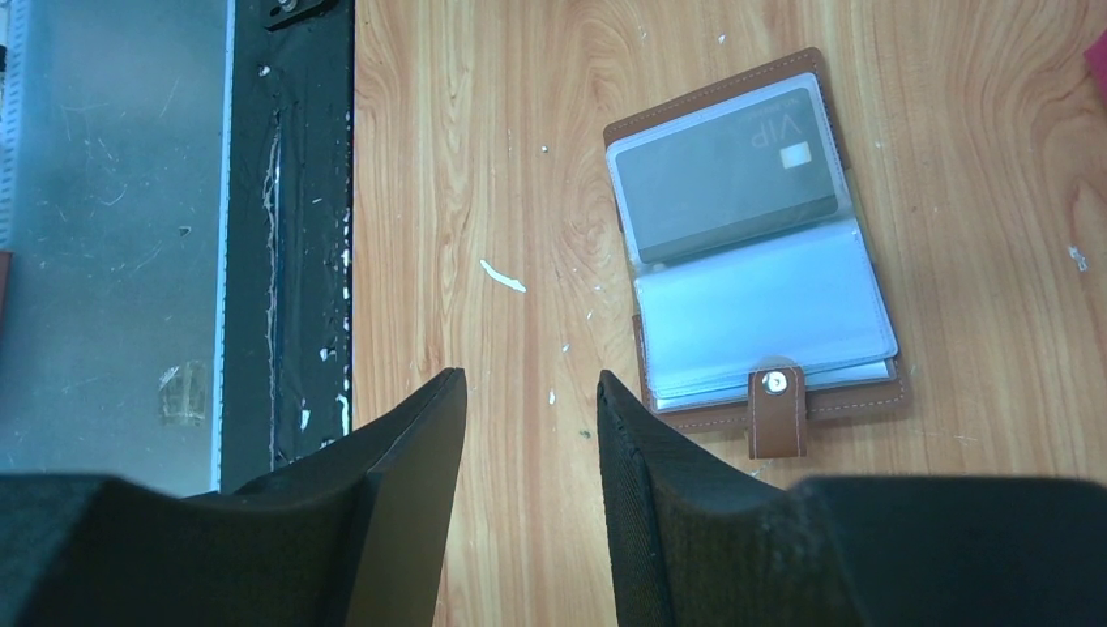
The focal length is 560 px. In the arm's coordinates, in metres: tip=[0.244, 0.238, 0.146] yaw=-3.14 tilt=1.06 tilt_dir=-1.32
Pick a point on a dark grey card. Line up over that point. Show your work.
Dark grey card: at (727, 182)
Going straight down, the gripper lands at: (646, 388)
Gap right in the picture ≈ 0.043 m
Gap up in the picture ≈ 0.089 m
Picture right, in the arm's axes = (cos(yaw), sin(yaw)) = (cos(-3.14), sin(-3.14)) = (-1.000, -0.002)
Picture up, in the arm's axes = (-sin(yaw), cos(yaw)) = (0.002, -1.000)
Move = gap right × picture right + gap up × picture up = 0.043 × (-1.000, -0.002) + 0.089 × (0.002, -1.000) = (-0.043, -0.089) m
New position = tip + move = (0.244, 0.238) + (-0.043, -0.089) = (0.201, 0.149) m
Distance to move = √((-0.043)² + (-0.089)²) = 0.099 m
Lined up already (within 0.02 m)? 0.099 ≥ 0.02, so no
